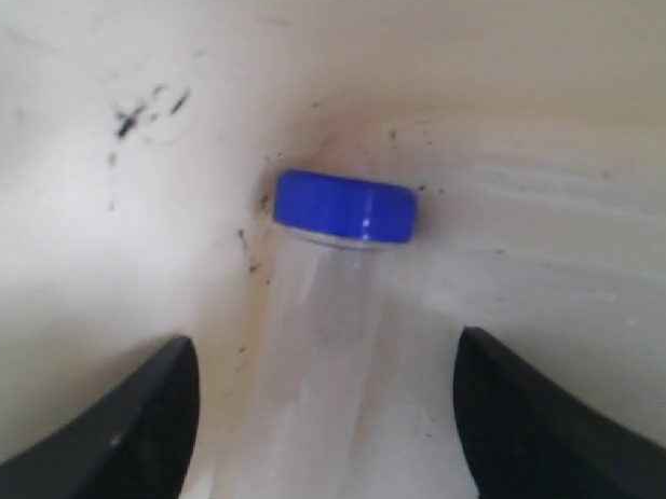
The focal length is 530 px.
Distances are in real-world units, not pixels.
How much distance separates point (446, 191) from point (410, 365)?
0.130 feet

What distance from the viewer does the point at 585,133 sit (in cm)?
10.2

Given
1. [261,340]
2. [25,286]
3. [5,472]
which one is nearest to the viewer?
[5,472]

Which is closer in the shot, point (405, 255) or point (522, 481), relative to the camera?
point (522, 481)

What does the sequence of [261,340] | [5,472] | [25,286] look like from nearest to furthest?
[5,472]
[25,286]
[261,340]

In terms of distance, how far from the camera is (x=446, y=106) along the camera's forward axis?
0.363 ft

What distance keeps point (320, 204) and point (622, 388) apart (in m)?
0.066

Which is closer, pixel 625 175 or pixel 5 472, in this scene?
pixel 5 472

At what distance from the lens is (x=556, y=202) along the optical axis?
105mm

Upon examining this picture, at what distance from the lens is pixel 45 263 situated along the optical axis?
95 millimetres

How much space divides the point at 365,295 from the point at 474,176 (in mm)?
36

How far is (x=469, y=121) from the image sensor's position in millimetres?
112

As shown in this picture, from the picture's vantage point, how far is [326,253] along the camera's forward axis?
12.0cm

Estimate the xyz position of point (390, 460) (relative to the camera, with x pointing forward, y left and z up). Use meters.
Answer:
(0.124, -0.013, -0.048)

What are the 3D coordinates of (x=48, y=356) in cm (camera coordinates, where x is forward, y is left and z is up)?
(10.0, 5.3, -2.0)

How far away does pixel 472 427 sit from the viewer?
0.101 meters

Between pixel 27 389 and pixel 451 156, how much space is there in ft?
0.312

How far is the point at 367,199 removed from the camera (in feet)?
0.332

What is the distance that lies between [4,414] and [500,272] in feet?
0.323

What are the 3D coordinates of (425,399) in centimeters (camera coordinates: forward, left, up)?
(11.9, -2.0, -3.3)

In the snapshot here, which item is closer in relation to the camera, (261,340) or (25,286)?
(25,286)

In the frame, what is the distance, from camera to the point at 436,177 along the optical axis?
11.6 centimetres

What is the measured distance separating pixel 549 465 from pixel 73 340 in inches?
3.33
